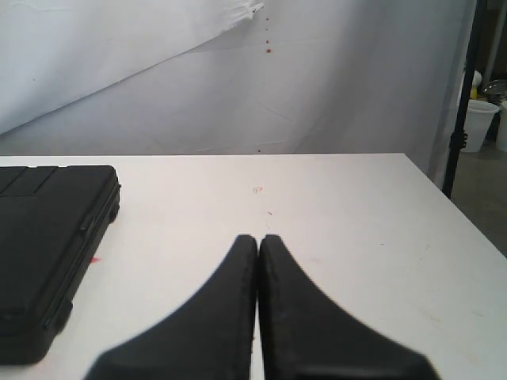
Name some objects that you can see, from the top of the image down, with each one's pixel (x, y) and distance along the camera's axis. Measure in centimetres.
white plastic sheet: [55, 54], 86.6 cm
white plastic sheet: [300, 76], 94.3 cm
white bucket: [479, 114], 257.9 cm
black metal pole: [459, 137], 96.1 cm
white bucket: [501, 138], 274.8 cm
black plastic case: [54, 220], 40.8 cm

